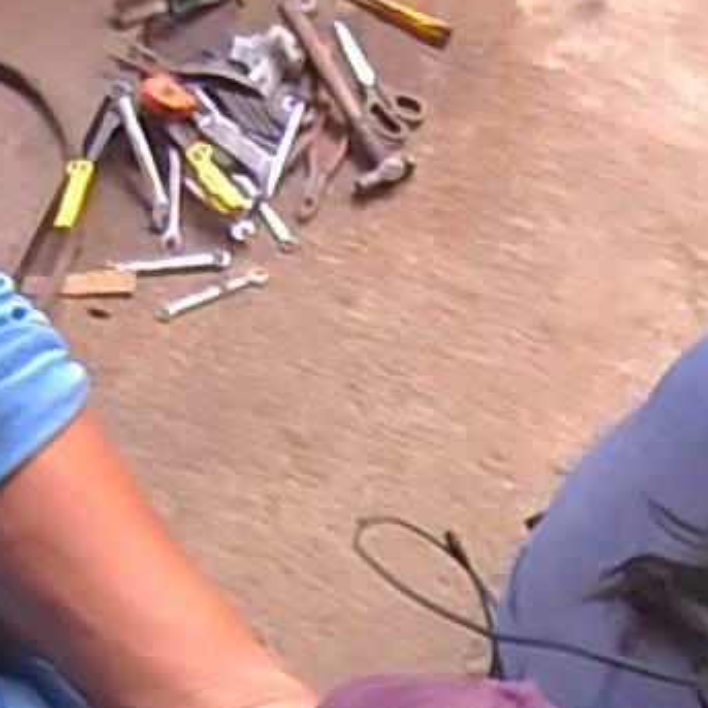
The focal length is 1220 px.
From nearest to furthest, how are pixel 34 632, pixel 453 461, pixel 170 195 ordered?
pixel 34 632, pixel 453 461, pixel 170 195

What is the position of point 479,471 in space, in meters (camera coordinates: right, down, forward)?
(0.148, 0.140, 1.462)

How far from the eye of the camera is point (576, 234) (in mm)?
1631

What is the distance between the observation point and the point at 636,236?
1.641 m

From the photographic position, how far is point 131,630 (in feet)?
1.226

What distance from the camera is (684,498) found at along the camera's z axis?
2.071ft

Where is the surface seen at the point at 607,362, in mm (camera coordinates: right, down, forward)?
(312, 10, 1542)

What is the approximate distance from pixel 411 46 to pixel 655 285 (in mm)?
494

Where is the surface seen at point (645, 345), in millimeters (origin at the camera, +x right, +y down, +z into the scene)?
(360, -10, 1555)

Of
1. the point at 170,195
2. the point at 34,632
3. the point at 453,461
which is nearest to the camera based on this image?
the point at 34,632

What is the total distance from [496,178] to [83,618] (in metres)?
1.347

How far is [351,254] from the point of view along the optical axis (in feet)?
5.268

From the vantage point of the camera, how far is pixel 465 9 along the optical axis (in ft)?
5.912

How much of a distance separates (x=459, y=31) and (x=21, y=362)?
148.3 cm

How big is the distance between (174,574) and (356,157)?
132.0 centimetres

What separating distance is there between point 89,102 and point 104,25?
15.2cm

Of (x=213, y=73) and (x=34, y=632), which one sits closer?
(x=34, y=632)

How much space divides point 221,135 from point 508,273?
0.429 m

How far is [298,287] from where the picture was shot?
1.584m

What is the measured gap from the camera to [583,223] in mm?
1636

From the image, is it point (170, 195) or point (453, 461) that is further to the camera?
point (170, 195)

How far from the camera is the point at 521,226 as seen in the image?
5.344 feet
